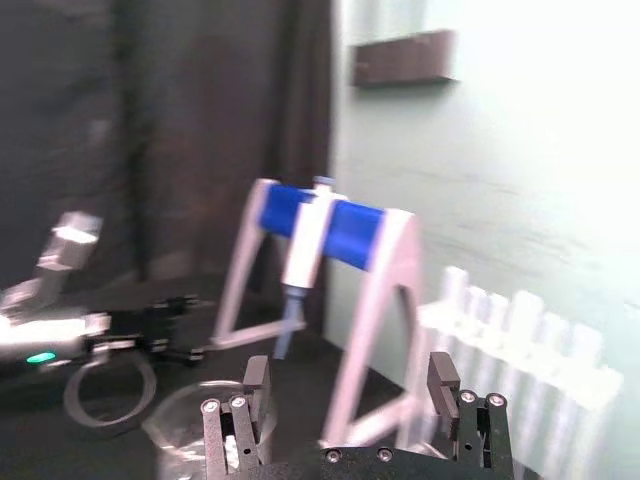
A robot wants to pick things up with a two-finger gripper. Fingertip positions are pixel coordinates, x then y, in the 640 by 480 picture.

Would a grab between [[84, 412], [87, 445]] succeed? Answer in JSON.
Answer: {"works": false, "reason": "slips"}

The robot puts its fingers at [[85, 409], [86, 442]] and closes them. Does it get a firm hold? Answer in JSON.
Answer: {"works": false, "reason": "finger_hits_object"}

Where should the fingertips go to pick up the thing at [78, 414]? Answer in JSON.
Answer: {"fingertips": [[57, 399], [97, 388]]}

